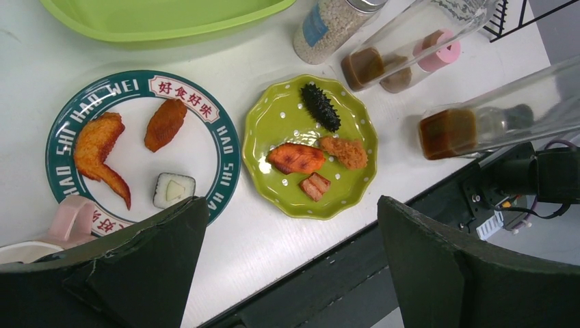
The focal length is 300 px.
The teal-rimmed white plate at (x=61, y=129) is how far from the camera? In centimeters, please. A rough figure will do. ~31 cm.
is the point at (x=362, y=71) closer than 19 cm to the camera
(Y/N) N.
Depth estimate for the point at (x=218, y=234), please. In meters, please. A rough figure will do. ~0.37 m.
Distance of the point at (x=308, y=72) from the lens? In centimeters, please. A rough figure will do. ~43 cm.
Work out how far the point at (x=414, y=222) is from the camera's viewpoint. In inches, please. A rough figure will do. ~4 in.
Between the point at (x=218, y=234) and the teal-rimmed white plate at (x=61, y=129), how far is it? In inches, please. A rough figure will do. ~8 in.
